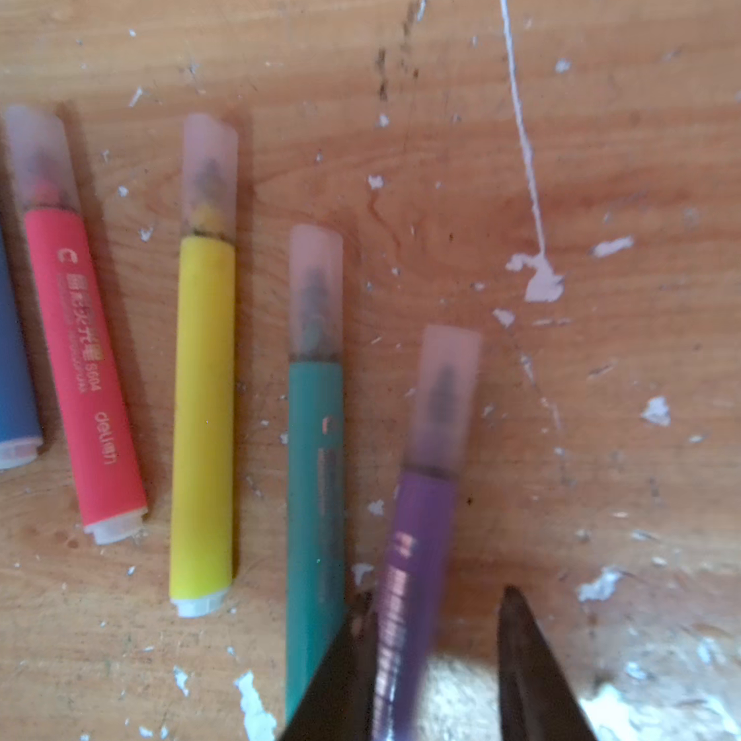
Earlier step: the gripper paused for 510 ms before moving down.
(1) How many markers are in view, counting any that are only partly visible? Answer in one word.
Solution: Five
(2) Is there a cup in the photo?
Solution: No, there is no cup in the photo.
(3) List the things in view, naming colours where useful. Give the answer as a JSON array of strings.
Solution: ["blue marker", "pinkish-red marker", "yellow marker", "green marker", "purple marker", "wooden surface", "dark gripper fingers"]
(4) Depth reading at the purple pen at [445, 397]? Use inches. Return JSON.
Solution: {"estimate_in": 5.0}
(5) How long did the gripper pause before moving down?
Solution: The gripper paused for 510 ms.
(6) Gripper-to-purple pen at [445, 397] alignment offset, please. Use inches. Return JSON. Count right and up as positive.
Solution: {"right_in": 0.3, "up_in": 0.9}
